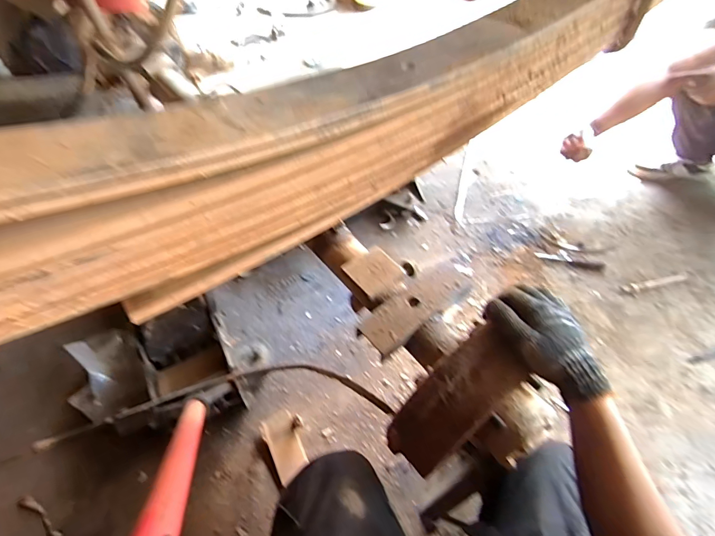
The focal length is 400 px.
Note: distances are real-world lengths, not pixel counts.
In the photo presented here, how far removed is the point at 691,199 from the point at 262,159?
1.736m

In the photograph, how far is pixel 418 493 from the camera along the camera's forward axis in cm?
81.0

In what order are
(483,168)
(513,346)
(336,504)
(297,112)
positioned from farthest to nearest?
1. (483,168)
2. (336,504)
3. (513,346)
4. (297,112)

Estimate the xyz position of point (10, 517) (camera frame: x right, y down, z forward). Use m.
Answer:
(-0.654, 0.470, 0.724)

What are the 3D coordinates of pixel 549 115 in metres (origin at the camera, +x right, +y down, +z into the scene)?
(0.707, -0.565, 1.530)

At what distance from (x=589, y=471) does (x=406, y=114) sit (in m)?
0.418

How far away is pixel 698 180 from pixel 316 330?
1445 mm

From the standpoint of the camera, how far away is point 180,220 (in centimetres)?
25.2

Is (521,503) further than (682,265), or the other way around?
(682,265)

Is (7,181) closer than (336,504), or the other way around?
(7,181)

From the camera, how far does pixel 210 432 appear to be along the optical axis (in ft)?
2.825

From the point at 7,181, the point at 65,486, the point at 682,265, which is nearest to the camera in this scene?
the point at 7,181

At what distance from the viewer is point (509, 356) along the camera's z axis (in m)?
0.476

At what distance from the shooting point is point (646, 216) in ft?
4.575

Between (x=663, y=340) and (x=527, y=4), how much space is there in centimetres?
96.6

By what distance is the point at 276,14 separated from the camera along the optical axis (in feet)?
7.896

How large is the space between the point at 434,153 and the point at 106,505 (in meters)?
0.911

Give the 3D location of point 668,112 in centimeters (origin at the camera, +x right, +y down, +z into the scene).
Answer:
(117.0, -59.0, 158.2)

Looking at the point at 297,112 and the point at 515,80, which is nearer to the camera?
the point at 297,112

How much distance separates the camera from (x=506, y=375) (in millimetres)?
474

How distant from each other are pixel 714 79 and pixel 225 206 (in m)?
1.429

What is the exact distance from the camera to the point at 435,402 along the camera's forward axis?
0.496m

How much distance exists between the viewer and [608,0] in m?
0.408
